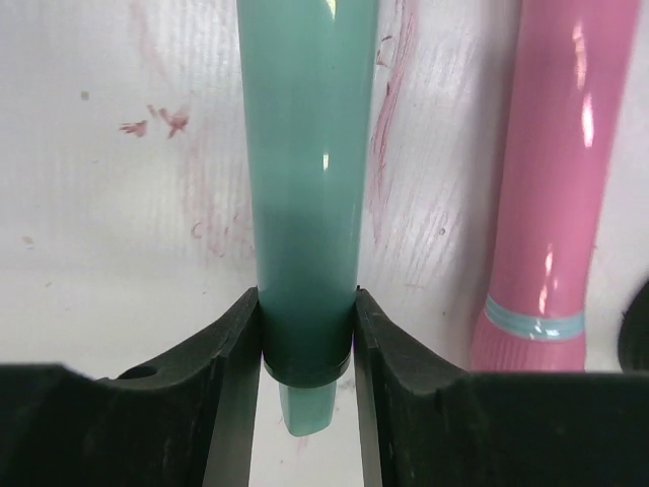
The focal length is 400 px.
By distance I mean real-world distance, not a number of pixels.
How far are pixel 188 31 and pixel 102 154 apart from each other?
5.8 centimetres

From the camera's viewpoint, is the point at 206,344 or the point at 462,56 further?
the point at 462,56

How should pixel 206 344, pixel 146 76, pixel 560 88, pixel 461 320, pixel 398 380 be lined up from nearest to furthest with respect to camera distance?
pixel 398 380
pixel 206 344
pixel 560 88
pixel 146 76
pixel 461 320

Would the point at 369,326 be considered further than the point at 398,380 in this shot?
Yes

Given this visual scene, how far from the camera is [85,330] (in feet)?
0.61

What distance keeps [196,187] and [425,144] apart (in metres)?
0.09

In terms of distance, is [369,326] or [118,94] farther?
[118,94]

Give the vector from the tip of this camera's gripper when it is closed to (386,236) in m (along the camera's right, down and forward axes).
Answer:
(0.032, -0.024, 0.024)

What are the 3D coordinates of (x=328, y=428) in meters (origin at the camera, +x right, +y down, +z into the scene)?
(0.000, 0.099, 0.217)

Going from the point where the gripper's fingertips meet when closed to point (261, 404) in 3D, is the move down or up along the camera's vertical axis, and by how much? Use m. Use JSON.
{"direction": "down", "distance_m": 0.063}

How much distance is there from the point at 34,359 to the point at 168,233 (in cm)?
9.9

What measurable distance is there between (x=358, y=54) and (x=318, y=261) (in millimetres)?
51

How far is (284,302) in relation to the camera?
4.55 inches

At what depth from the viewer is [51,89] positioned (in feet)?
0.47

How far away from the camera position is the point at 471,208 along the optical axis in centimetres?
17.0

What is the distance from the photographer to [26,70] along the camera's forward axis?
14.1 cm

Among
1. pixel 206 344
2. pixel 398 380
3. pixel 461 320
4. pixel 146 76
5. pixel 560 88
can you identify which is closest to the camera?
pixel 398 380

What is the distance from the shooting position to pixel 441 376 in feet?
0.23

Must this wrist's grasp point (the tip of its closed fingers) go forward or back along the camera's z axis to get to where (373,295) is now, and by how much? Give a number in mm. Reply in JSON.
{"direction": "forward", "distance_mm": 36}

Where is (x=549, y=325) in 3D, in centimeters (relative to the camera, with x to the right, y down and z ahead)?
(8.4, 2.9, 14.9)

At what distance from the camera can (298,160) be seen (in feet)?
0.31

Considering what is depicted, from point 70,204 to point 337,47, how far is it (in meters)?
0.14

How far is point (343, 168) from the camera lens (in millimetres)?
97

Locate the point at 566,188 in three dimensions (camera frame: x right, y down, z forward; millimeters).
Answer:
(81, -20, 133)

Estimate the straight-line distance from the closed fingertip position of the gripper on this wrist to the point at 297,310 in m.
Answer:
0.03

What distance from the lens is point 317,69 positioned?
0.275 ft

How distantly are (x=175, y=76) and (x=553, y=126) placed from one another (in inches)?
5.19
